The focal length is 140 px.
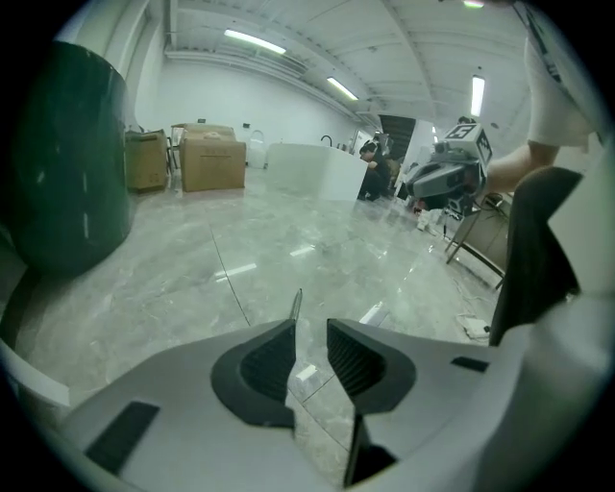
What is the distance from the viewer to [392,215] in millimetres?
1891

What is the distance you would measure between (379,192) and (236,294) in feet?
8.79

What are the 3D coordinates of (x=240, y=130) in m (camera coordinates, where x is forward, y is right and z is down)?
(2.794, -1.717, -2.941)

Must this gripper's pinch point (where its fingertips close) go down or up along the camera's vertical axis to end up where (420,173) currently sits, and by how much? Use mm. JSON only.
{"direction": "up", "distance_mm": 177}

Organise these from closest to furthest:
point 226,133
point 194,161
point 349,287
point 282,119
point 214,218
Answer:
point 349,287 < point 214,218 < point 194,161 < point 226,133 < point 282,119

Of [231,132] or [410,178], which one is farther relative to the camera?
[231,132]

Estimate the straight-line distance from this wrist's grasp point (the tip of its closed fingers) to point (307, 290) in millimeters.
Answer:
365

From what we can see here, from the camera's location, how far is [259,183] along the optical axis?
1.72 metres

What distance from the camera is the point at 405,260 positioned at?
0.80 meters

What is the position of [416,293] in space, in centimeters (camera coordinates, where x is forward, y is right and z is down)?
(55.9, 48.6, 20.6)

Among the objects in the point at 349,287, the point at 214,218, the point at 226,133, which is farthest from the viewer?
the point at 226,133

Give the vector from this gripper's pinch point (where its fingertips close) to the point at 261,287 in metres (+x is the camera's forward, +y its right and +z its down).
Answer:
(0.323, -0.159, 0.070)

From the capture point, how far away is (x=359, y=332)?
78mm

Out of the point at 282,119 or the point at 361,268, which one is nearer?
the point at 361,268

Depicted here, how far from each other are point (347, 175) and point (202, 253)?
1.69 m

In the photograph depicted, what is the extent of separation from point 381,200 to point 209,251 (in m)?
3.36

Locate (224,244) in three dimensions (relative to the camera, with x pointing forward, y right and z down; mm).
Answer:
(564, -364, -17)

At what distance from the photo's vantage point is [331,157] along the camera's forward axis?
133.6cm

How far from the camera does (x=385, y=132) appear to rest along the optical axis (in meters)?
3.94

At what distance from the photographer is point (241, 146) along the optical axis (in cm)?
111.1

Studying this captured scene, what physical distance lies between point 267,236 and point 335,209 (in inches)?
35.86

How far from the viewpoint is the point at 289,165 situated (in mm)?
1811

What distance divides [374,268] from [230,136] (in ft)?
6.11

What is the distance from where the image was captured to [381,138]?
3716 mm

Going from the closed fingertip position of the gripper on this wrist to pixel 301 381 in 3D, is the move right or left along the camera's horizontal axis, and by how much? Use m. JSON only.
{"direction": "left", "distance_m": 0.027}

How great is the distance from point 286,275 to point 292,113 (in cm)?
478.8
